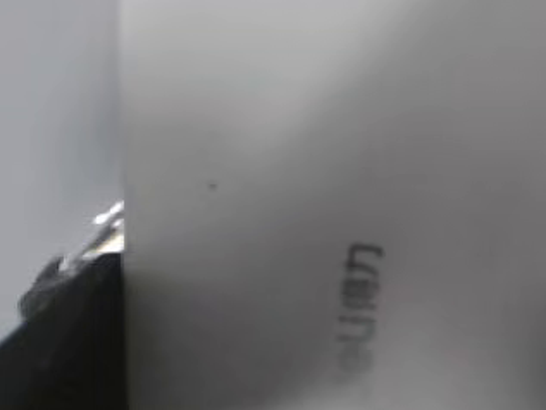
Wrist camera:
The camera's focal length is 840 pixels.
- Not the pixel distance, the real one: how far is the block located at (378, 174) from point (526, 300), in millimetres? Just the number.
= 25
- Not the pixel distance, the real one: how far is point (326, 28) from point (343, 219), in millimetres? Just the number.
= 24
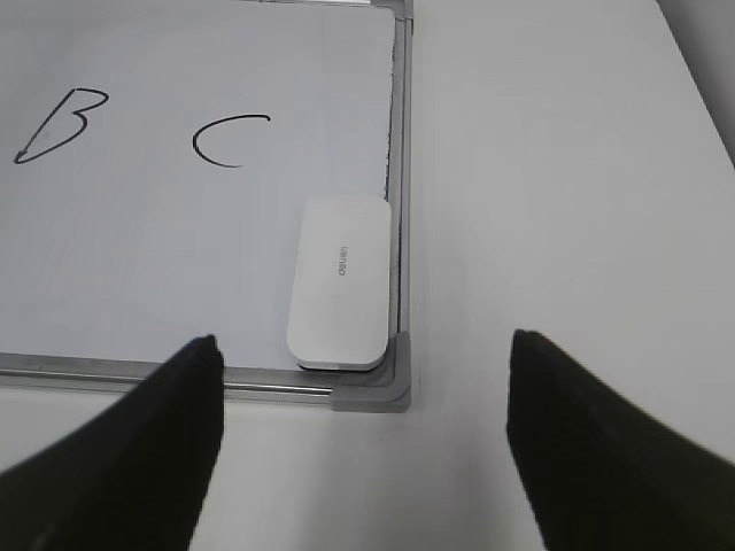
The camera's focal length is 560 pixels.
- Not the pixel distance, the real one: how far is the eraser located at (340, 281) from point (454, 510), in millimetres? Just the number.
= 145
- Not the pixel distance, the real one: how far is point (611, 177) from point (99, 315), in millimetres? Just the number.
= 396
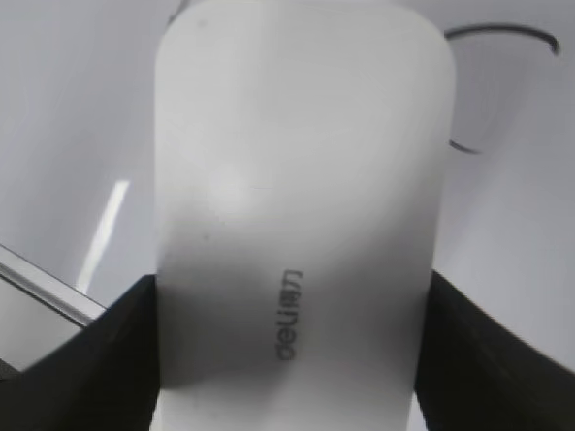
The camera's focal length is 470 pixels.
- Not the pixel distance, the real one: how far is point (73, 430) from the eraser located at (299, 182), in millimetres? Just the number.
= 63
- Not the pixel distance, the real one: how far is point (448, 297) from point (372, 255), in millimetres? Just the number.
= 18
